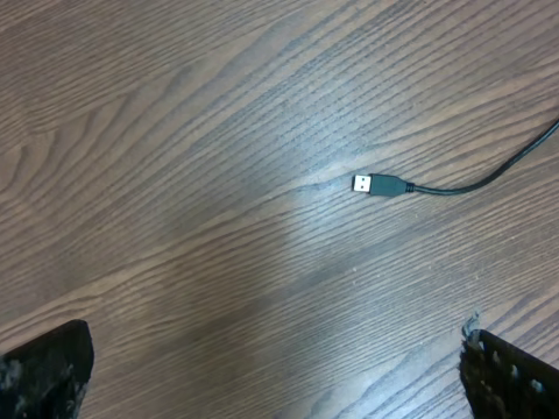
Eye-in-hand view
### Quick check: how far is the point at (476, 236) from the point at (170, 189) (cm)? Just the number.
24.8

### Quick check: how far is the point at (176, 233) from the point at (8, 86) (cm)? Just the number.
17.9

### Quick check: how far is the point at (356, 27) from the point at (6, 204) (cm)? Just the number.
31.5

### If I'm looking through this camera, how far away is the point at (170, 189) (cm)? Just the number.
30.3

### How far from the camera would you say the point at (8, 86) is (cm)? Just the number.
30.3

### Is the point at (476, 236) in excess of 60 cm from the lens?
No.

